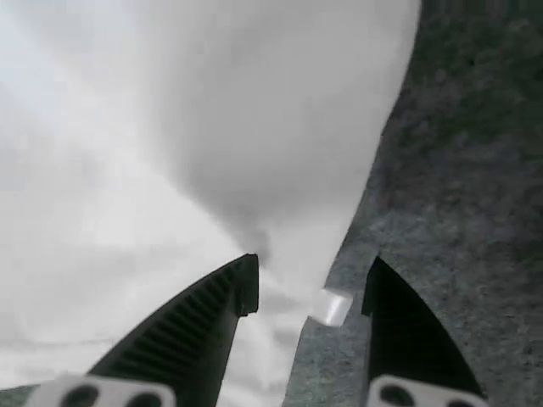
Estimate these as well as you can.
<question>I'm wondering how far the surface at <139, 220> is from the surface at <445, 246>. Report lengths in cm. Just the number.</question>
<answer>11.3</answer>
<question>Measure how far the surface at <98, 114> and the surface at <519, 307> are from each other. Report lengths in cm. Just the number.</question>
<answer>18.0</answer>
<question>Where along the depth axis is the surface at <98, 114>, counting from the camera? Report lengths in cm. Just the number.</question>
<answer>11.8</answer>
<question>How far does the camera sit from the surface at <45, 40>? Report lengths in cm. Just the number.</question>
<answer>10.9</answer>
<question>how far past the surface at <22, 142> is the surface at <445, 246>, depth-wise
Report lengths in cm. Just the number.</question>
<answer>2.5</answer>
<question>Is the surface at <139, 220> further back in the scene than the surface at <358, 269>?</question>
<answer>no</answer>
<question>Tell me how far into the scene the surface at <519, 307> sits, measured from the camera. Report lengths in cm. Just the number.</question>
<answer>16.5</answer>
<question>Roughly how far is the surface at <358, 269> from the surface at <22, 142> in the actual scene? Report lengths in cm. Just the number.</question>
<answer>12.6</answer>
